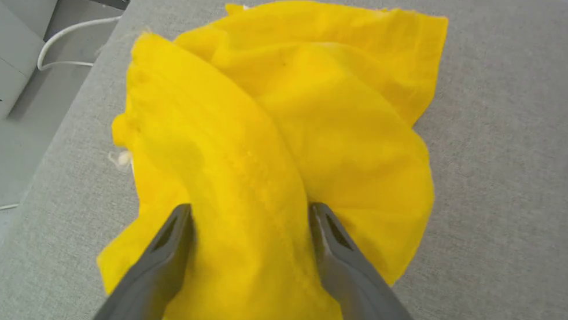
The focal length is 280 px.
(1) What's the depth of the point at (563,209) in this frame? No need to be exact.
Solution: 7 in
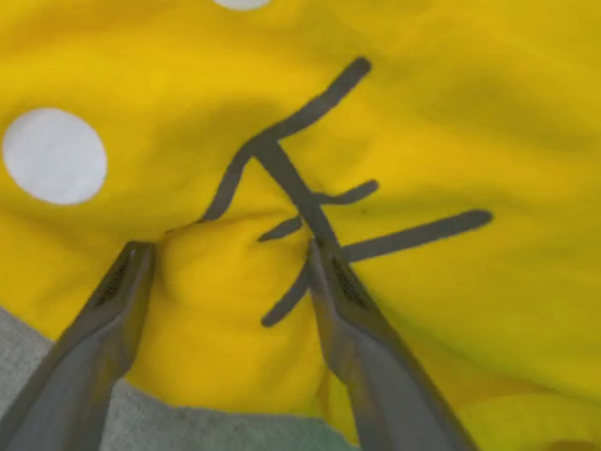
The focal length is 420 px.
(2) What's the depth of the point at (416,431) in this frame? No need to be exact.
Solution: 3 in
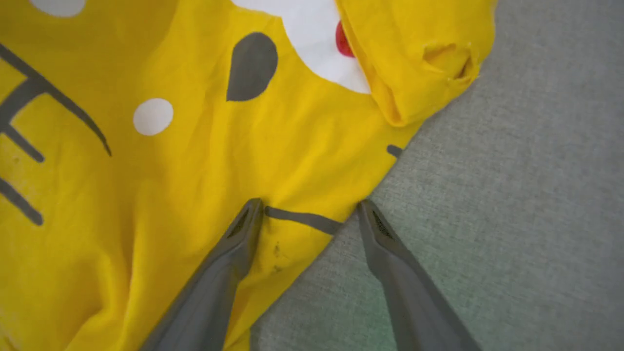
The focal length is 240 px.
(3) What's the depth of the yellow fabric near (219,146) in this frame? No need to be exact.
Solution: 4 in
